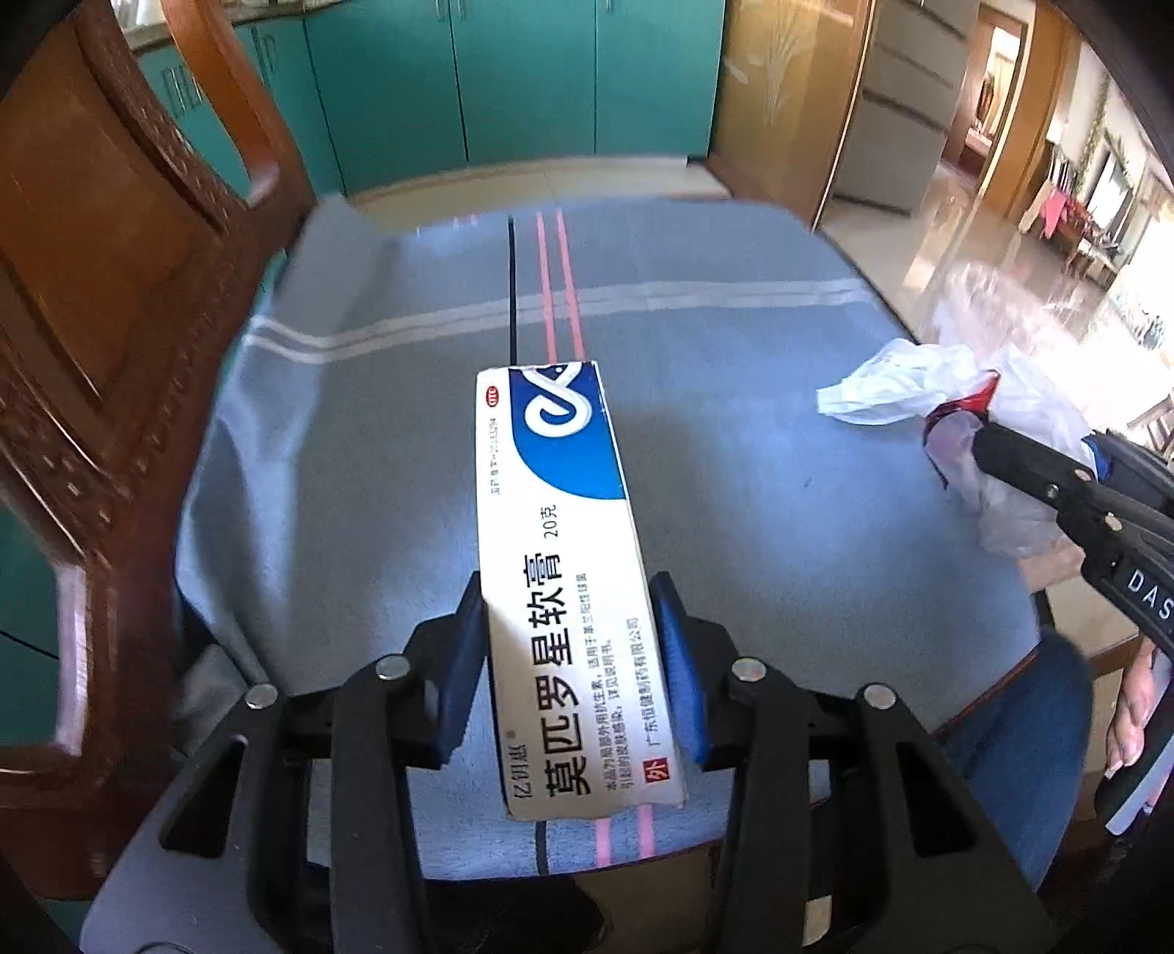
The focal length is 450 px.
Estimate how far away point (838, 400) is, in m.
0.18
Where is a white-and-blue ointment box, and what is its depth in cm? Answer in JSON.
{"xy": [585, 733], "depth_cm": 8.7}
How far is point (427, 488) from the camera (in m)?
0.18
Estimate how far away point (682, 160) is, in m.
1.29
